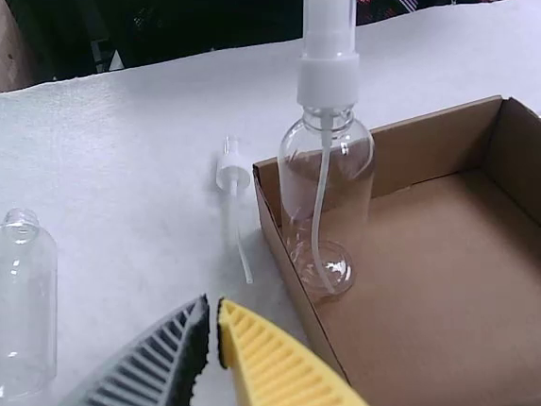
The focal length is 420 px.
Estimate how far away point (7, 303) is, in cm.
25.0
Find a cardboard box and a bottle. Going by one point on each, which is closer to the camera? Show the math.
Cardboard box: pixel (432, 334), depth ≈ 20.9 cm
Bottle: pixel (326, 155), depth ≈ 17.0 cm
Compare the depths: 17.0 < 20.9
Answer: bottle
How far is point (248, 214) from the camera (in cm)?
27.8
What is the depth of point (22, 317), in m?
0.242
